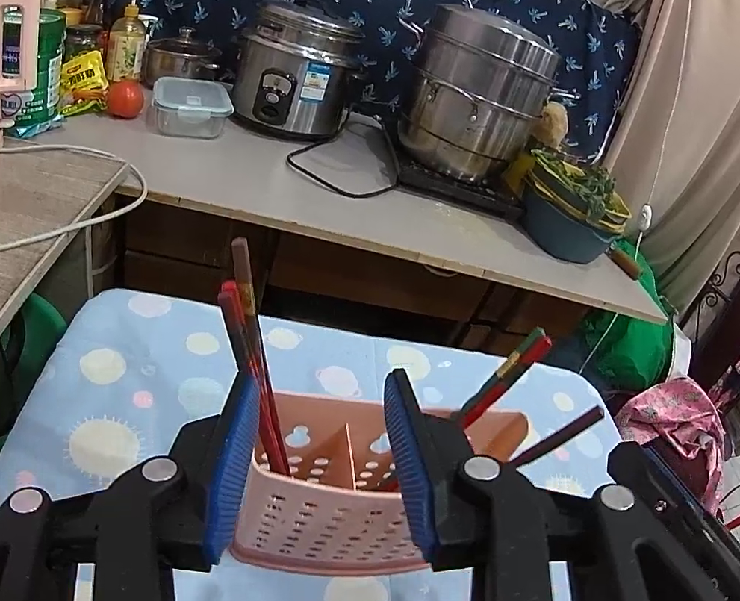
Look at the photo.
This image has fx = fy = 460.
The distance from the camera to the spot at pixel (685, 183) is 1.112m.
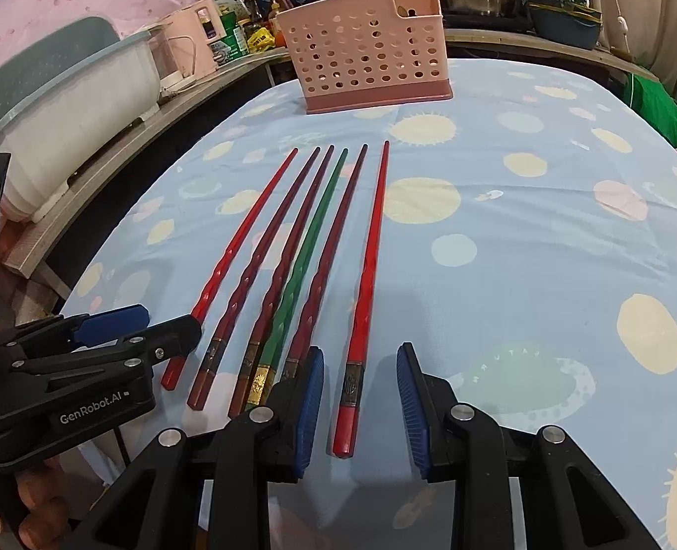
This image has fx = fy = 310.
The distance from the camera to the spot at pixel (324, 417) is 0.117m.
